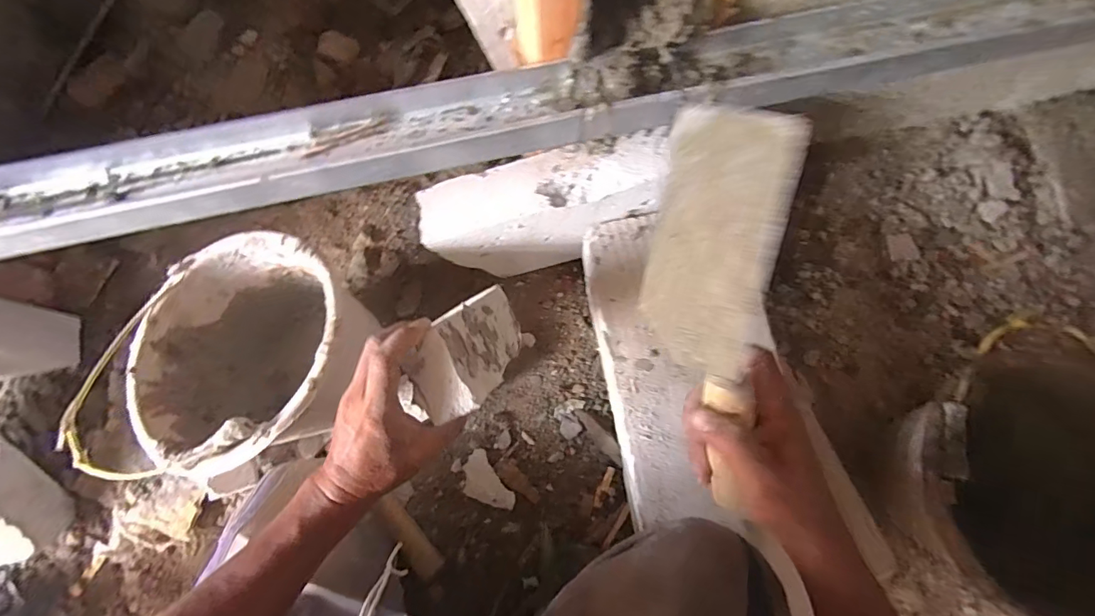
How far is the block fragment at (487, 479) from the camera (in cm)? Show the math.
Edges: (473, 451), (512, 509)
Actual span: about 9.9 cm
Span in the image = sqrt((512 - 473)^2 + (509 - 451)^2) = 70 px
Focal length: about 480 px
Distance from the camera = focal length * actual span / span in the image = 480 * 9.9 / 70 = 67.9 cm
